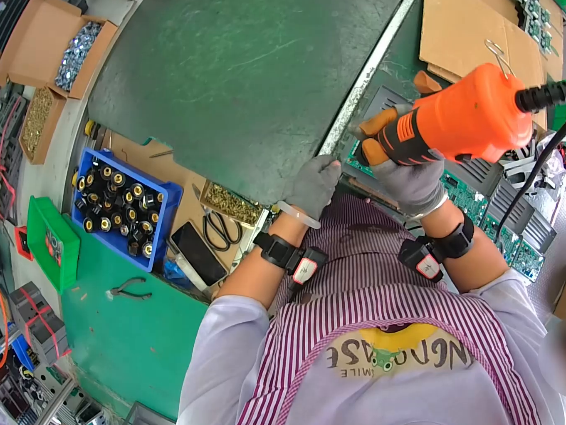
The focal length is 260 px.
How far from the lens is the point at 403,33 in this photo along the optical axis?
39.6 cm

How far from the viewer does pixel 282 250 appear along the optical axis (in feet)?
1.124

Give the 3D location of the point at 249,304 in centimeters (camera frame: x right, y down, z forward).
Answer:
(-4.7, 11.9, 31.6)

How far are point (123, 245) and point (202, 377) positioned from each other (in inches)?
18.73

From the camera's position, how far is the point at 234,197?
54.0cm

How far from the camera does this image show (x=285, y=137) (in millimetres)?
453

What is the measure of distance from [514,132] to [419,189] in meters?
0.140

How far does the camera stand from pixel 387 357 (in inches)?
7.84

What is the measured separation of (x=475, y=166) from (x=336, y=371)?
0.451 meters

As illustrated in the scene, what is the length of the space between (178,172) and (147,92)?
0.205m

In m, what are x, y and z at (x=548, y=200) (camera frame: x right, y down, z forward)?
(0.739, -0.039, 0.424)

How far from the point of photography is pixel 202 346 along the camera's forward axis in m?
0.257

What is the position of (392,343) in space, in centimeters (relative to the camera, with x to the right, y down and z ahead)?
(10.2, 12.8, 20.7)

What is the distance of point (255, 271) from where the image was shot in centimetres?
34.2

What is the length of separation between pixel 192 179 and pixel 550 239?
0.936 meters

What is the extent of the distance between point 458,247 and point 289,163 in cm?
31.7

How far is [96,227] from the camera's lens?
53.5cm

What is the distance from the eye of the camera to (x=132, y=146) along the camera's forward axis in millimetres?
553
